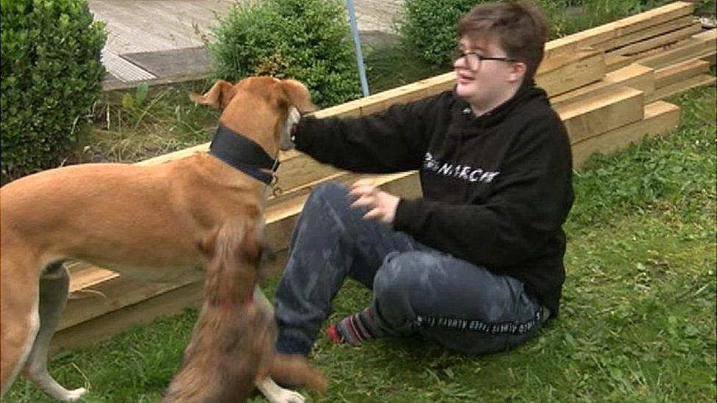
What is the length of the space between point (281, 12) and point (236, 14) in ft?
0.81

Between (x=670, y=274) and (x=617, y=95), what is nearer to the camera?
(x=670, y=274)

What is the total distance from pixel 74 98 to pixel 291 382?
1.44 meters

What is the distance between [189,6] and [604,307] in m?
3.47

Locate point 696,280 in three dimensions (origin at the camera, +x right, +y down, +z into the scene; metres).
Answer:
(1.38, 0.32, 4.00)

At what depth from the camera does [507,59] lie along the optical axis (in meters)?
3.48

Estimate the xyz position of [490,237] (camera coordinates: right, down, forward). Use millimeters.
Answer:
(455, 124, 3379)

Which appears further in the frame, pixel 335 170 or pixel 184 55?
pixel 184 55

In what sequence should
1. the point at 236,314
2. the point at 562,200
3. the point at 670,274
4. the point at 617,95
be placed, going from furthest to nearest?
the point at 617,95 → the point at 670,274 → the point at 562,200 → the point at 236,314

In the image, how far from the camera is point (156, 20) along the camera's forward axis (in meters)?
6.04

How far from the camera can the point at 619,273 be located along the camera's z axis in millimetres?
4273

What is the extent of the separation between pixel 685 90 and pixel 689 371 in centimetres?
331

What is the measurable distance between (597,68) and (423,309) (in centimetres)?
278

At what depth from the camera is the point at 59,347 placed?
4027 millimetres

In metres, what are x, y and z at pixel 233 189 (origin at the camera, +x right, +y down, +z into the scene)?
(-0.47, -0.05, 3.65)

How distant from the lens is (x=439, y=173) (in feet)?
12.2

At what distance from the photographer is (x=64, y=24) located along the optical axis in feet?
12.2

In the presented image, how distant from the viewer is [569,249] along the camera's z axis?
4.55 metres

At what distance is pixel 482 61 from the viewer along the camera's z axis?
11.4 ft

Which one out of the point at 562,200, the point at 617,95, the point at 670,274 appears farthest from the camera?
the point at 617,95

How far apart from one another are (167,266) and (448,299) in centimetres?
107

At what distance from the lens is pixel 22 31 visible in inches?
128

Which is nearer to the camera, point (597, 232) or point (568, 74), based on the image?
point (597, 232)
